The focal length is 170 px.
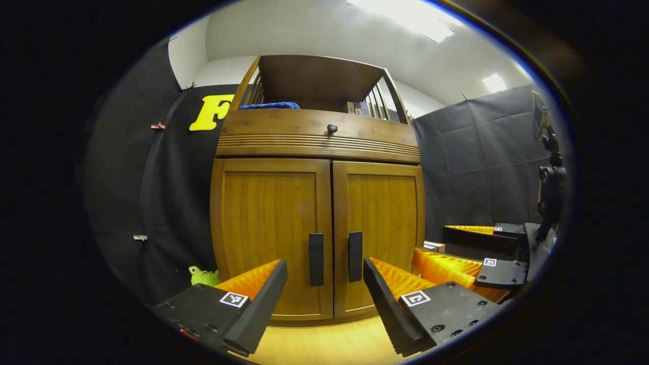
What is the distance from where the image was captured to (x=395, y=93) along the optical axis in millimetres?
528

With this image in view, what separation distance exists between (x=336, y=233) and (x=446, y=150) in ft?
4.101

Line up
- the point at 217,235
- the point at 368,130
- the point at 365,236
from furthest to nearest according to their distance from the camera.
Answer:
the point at 368,130, the point at 365,236, the point at 217,235

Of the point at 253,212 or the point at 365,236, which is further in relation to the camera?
the point at 365,236

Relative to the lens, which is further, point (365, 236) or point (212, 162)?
point (212, 162)

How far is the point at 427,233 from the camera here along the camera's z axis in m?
1.060

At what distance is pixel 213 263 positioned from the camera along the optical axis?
2.069 feet

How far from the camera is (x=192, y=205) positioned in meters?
0.641

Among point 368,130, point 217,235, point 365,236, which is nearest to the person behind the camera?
point 217,235

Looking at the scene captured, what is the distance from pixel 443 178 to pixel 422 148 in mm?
362

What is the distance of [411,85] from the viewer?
184.5cm

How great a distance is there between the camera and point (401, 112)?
50.1 cm

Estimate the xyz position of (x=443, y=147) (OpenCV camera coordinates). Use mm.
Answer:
(990, -347, 1028)

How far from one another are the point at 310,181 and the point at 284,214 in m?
0.100

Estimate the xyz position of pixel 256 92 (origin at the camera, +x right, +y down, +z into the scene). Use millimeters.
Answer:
(-301, -481, 585)

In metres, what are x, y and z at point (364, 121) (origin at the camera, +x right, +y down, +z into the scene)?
(0.119, -0.204, 0.419)

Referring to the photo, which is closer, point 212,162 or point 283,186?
point 283,186

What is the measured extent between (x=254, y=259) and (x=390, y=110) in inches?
60.59

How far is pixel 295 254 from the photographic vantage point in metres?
0.326

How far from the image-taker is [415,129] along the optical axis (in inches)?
50.13

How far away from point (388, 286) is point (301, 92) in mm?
952

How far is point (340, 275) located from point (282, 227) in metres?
0.193

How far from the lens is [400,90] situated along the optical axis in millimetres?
1716
